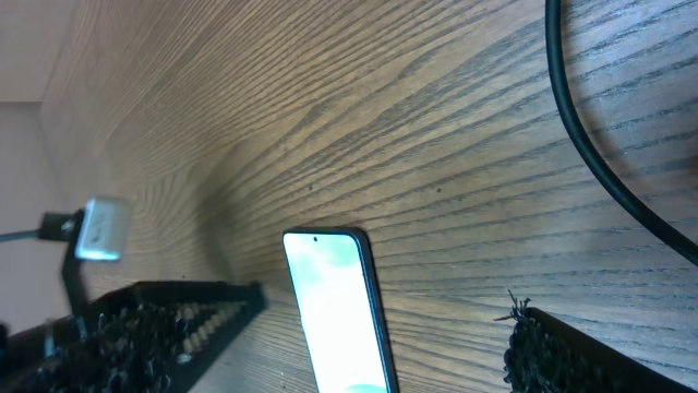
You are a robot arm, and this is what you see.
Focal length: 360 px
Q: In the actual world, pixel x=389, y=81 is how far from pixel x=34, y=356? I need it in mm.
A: About 250 millimeters
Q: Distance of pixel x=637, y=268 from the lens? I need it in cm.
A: About 13 centimeters
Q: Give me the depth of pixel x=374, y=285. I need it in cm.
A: About 21 centimeters
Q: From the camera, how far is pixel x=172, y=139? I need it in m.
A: About 0.36 meters
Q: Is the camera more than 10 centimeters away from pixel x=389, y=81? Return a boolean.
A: True
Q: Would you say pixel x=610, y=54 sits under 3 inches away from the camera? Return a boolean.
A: False
